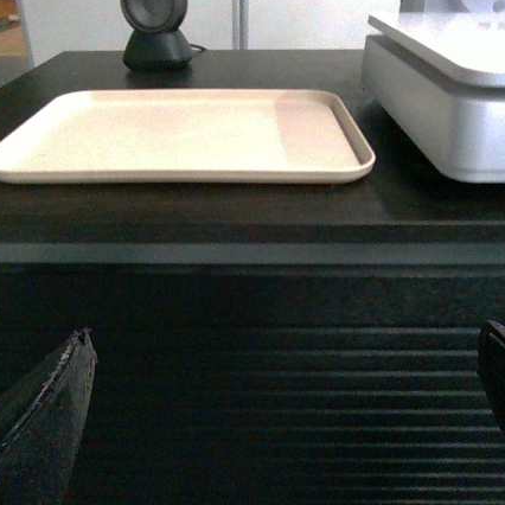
Input: Please report the left/right offset of the beige tray seen at x=94, y=136 from the gripper.
A. right: 14.2 centimetres
B. left: 14.2 centimetres
Output: B.
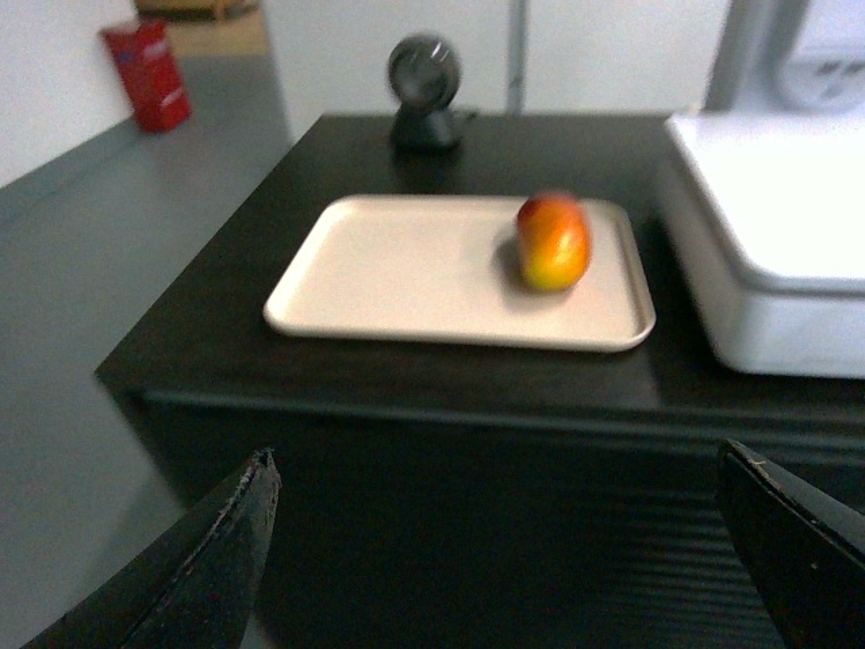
Input: Please report the left/right offset of the beige tray seen at x=371, y=290 from the gripper.
A. right: 6.9 centimetres
B. left: 6.9 centimetres
Output: B.
